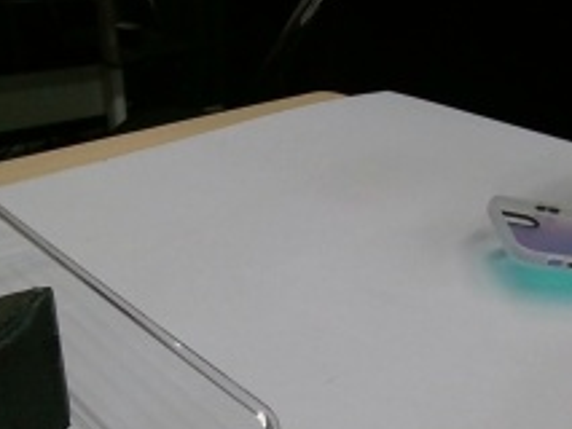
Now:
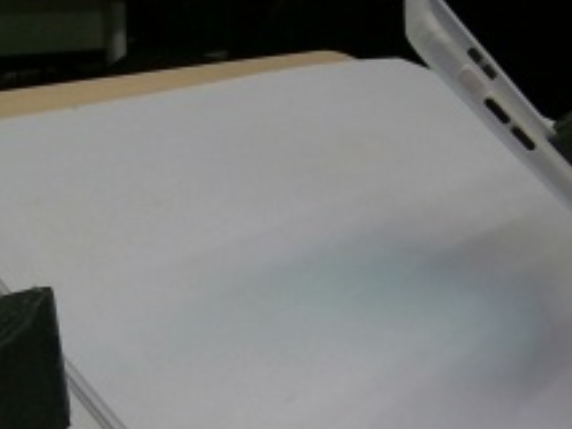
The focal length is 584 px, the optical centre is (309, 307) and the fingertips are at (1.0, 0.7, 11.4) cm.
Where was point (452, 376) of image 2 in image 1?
[475, 356]
